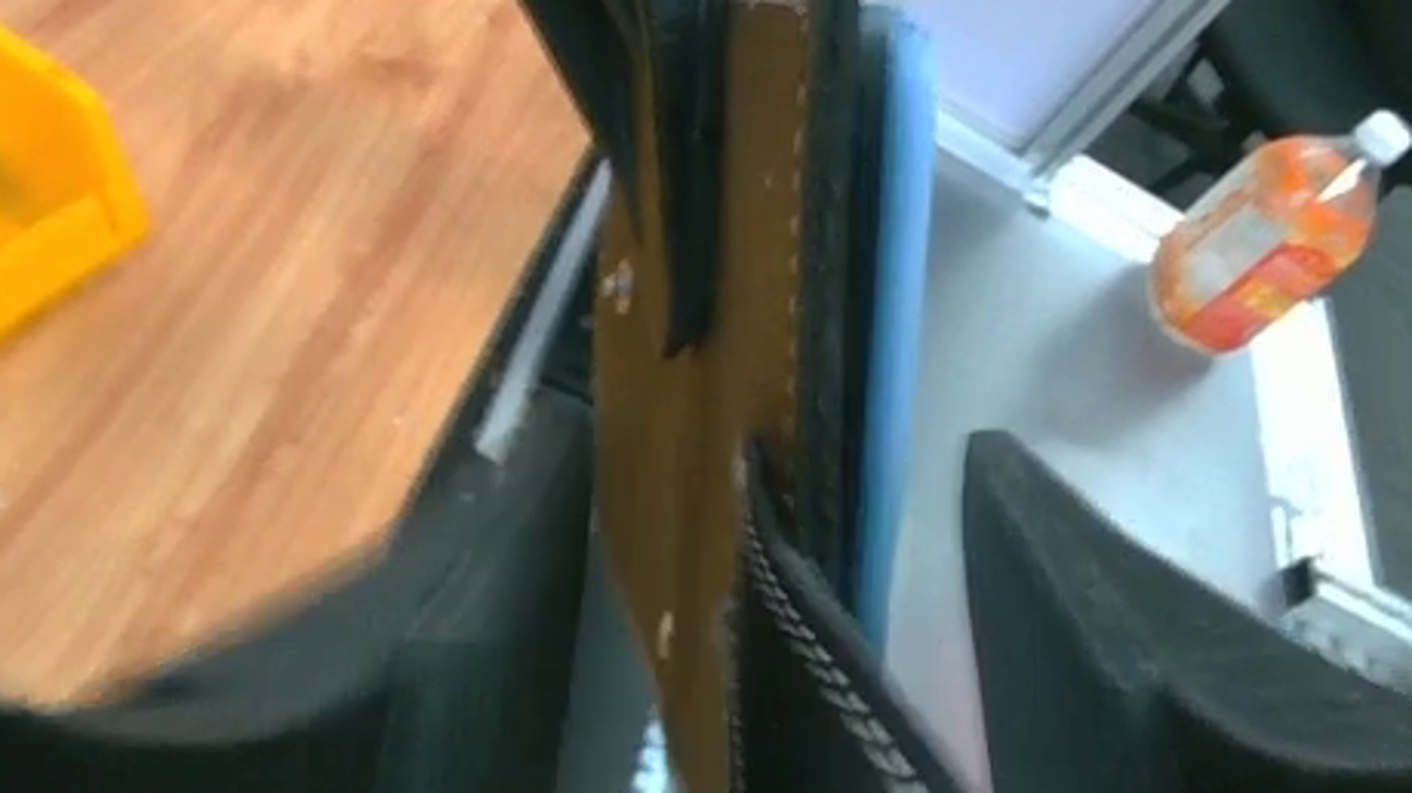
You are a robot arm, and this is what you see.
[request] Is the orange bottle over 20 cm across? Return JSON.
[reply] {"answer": false}
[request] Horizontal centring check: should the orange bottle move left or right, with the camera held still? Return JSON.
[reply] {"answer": "left"}
